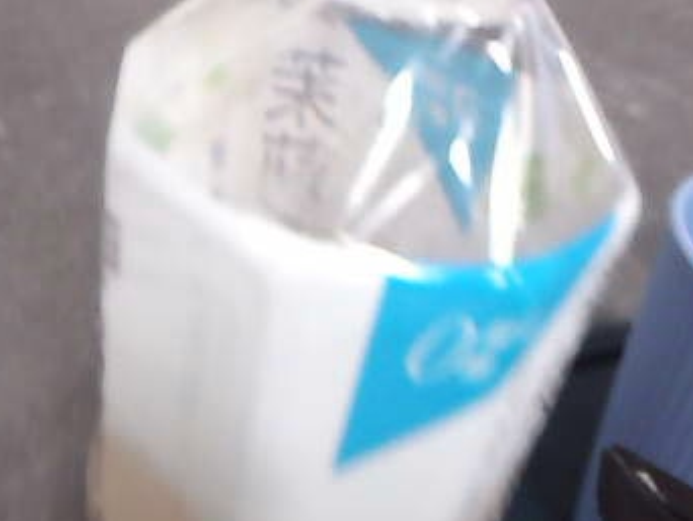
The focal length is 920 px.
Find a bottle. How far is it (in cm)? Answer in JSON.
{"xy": [373, 195], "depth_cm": 9.6}
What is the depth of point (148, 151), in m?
0.098
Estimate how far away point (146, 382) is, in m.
0.112
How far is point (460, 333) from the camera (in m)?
0.094
